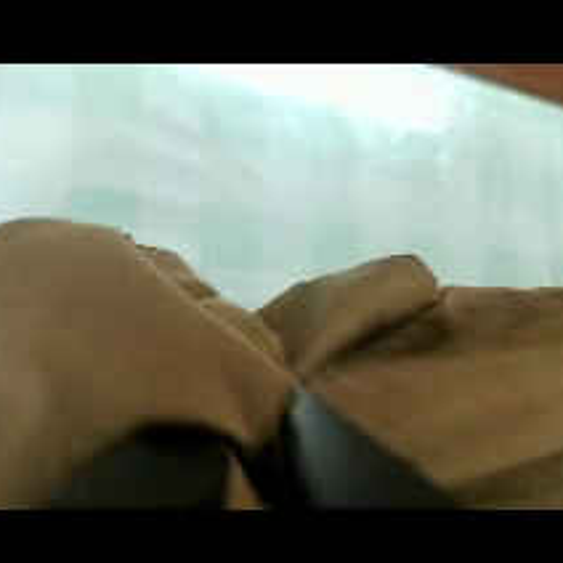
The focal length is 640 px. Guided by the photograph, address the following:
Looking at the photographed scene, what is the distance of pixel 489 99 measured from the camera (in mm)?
518

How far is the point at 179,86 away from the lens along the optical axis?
378mm

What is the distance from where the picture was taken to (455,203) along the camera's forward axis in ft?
1.56

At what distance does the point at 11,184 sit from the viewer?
0.32 metres

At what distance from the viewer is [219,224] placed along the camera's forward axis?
0.38 m

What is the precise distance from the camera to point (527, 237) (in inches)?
20.04

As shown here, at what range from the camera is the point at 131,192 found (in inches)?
13.81

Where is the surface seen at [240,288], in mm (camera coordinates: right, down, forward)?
(-24, 4, 374)

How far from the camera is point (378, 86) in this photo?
0.46 meters

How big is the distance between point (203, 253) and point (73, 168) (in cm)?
8.4

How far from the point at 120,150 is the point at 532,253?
1.082 feet

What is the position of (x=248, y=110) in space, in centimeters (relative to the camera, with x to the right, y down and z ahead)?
(-2.1, -10.7, 39.9)

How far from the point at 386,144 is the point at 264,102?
0.10 metres

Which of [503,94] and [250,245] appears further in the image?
[503,94]

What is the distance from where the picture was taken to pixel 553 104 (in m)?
0.56

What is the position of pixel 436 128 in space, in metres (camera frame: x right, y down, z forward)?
(0.116, -0.114, 0.482)

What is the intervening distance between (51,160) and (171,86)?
0.09 metres

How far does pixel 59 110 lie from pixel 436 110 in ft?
0.92

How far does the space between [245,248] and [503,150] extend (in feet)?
0.83
